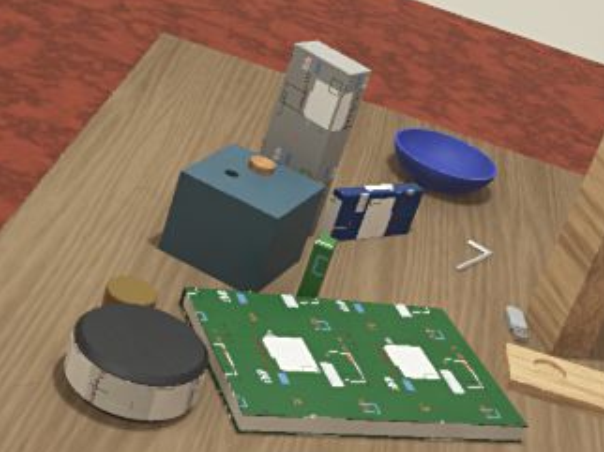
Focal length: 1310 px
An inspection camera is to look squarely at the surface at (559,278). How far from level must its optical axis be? 0 degrees
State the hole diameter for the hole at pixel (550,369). 0.026 m
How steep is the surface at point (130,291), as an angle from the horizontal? 1 degree
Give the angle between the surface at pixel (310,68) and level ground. 90 degrees
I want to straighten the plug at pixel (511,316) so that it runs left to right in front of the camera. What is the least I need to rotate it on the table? 88 degrees
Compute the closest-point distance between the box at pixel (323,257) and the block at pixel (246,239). 0.023 m
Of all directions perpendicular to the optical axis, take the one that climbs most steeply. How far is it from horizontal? 65 degrees
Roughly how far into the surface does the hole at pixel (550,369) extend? 0.004 m
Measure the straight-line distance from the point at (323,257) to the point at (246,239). 0.057 m
